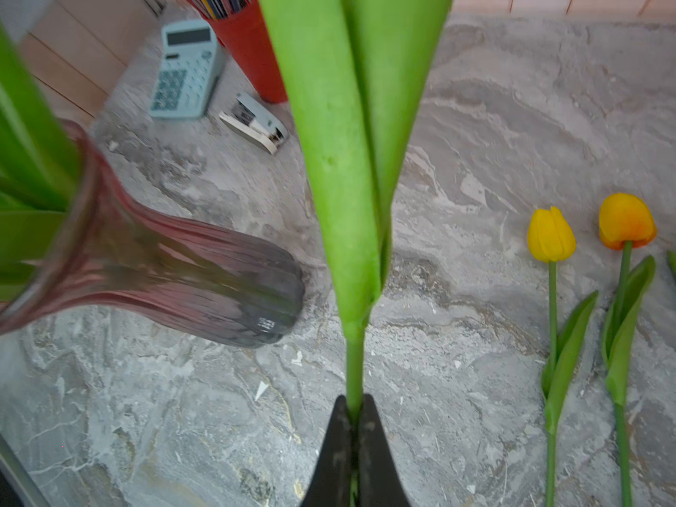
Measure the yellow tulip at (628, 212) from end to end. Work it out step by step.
Real size ≈ 3.6 cm
Opposite edges: (628, 194), (628, 240)
Apparent size = 240 - 194 = 46 px
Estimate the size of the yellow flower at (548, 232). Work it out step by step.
Real size ≈ 4.3 cm
Opposite edges: (543, 209), (556, 261)
Apparent size = sqrt((556 - 543)^2 + (261 - 209)^2) = 54 px
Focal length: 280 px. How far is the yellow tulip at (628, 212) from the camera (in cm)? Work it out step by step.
Depth = focal length * real size / apparent size = 280 * 3.6 / 46 = 21.9 cm
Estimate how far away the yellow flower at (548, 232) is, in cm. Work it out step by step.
Depth = focal length * real size / apparent size = 280 * 4.3 / 54 = 22.3 cm
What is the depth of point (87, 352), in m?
0.380
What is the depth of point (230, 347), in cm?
32.2
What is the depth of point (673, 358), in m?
0.214
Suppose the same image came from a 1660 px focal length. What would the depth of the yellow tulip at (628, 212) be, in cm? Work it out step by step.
Depth = focal length * real size / apparent size = 1660 * 3.6 / 46 = 129.9 cm
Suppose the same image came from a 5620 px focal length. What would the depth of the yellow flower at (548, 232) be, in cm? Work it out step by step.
Depth = focal length * real size / apparent size = 5620 * 4.3 / 54 = 447.5 cm
